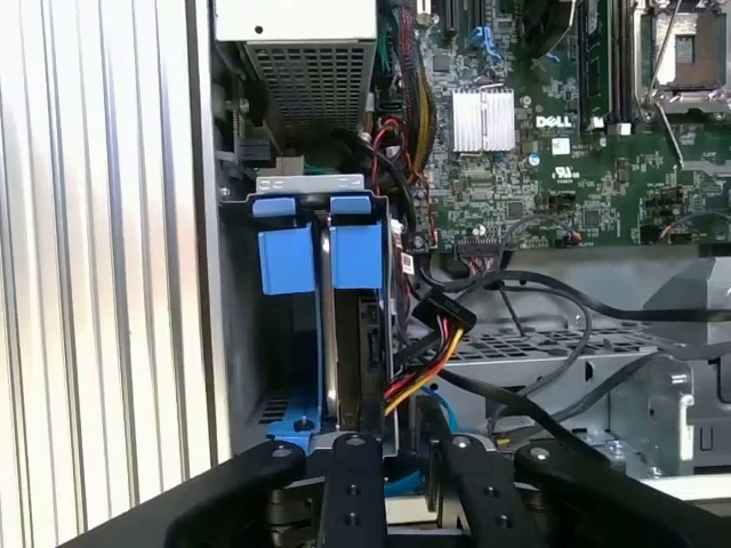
<question>ok so the black plug located at (440,312) and the spot at (282,377), which one is further away from the camera in this shot
[A] the spot at (282,377) [B] the black plug located at (440,312)</question>
<answer>[A]</answer>
<question>How far away from the viewer does the disk located at (329,344) sit?
[A] 31.8cm [B] 12.1cm [C] 19.7cm</question>
<answer>[C]</answer>
<question>please estimate depth for the spot at (448,531)
[A] 8.4cm [B] 14.2cm</question>
<answer>[A]</answer>
<question>The spot at (576,475) — depth?
[A] 19.7cm [B] 4.5cm [C] 2.2cm [D] 9.5cm</question>
<answer>[D]</answer>
